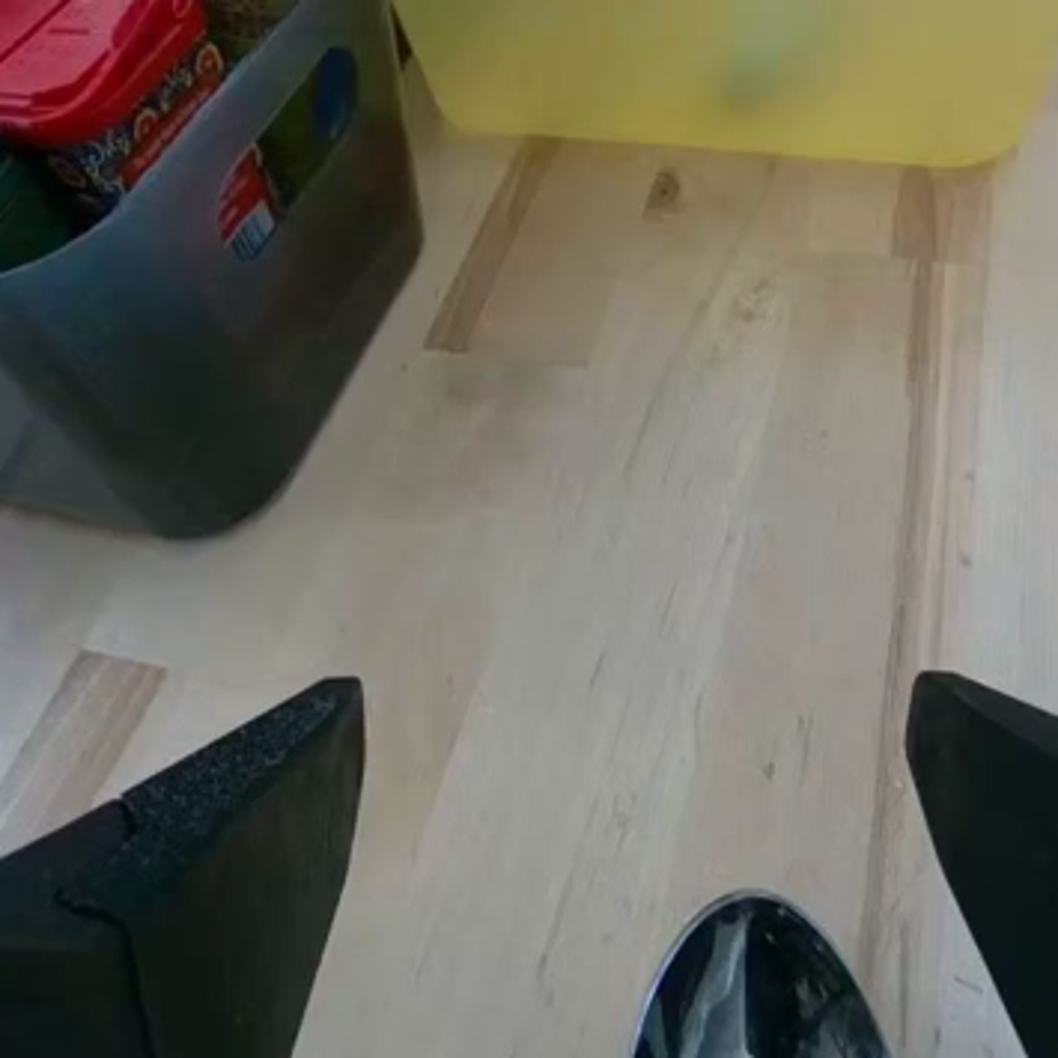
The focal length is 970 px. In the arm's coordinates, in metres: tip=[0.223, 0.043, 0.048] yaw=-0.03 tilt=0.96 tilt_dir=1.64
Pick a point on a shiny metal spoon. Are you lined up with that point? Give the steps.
Shiny metal spoon: at (758, 1008)
Going straight down, the gripper lands at: (668, 875)
Offset right in the picture ≈ 0.012 m
Offset up in the picture ≈ -0.025 m
Picture right, in the arm's axes = (cos(yaw), sin(yaw)) = (cos(-0.03), sin(-0.03)) = (1.000, -0.030)
Picture up, in the arm's axes = (-sin(yaw), cos(yaw)) = (0.030, 1.000)
Move = offset right * picture right + offset up * picture up = 0.012 * (1.000, -0.030) + (-0.025) * (0.030, 1.000) = (0.011, -0.025) m
New position = tip + move = (0.223, 0.043) + (0.011, -0.025) = (0.234, 0.018) m
Length of the move = sqrt(0.011^2 + (-0.025)^2) = 0.027 m
Lined up (within 0.02 m)? 0.027 >= 0.02, so no
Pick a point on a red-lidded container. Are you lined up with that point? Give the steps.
Red-lidded container: at (87, 75)
Going straight down, the gripper lands at: (668, 875)
Offset right in the picture ≈ -0.092 m
Offset up in the picture ≈ 0.119 m
Picture right, in the arm's axes = (cos(yaw), sin(yaw)) = (cos(-0.03), sin(-0.03)) = (1.000, -0.030)
Picture up, in the arm's axes = (-sin(yaw), cos(yaw)) = (0.030, 1.000)
Move = offset right * picture right + offset up * picture up = -0.092 * (1.000, -0.030) + 0.119 * (0.030, 1.000) = (-0.088, 0.122) m
New position = tip + move = (0.223, 0.043) + (-0.088, 0.122) = (0.135, 0.165) m
Length of the move = sqrt((-0.088)^2 + 0.122^2) = 0.150 m
Lined up (within 0.02 m)? 0.150 >= 0.02, so no
